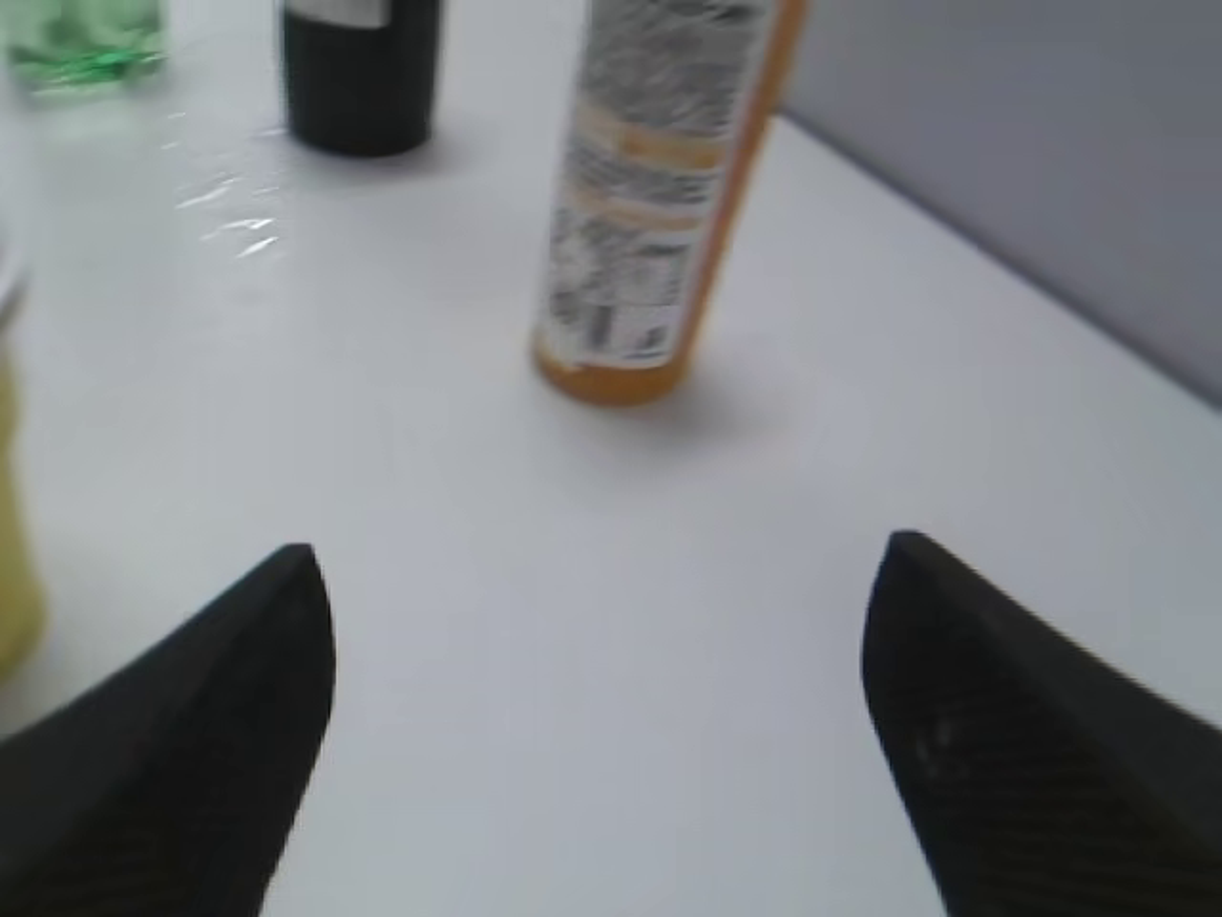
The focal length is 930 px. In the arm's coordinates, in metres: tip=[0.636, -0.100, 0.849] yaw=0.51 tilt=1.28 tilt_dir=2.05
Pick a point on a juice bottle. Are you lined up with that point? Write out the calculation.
Juice bottle: pixel (680, 77)
Going straight down, the gripper lands at: (560, 896)
Offset right in the picture ~ 0.019 m
Offset up in the picture ~ 0.141 m
Picture right, in the arm's axes = (cos(yaw), sin(yaw)) = (cos(0.51), sin(0.51)) = (0.873, 0.488)
Picture up, in the arm's axes = (-sin(yaw), cos(yaw)) = (-0.488, 0.873)
Move = offset right * picture right + offset up * picture up = 0.019 * (0.873, 0.488) + 0.141 * (-0.488, 0.873) = (-0.052, 0.132) m
New position = tip + move = (0.636, -0.100) + (-0.052, 0.132) = (0.584, 0.032) m
Distance to move = sqrt((-0.052)**2 + 0.132**2) = 0.142 m
Lined up (within 0.02 m)? 0.142 >= 0.02, so no
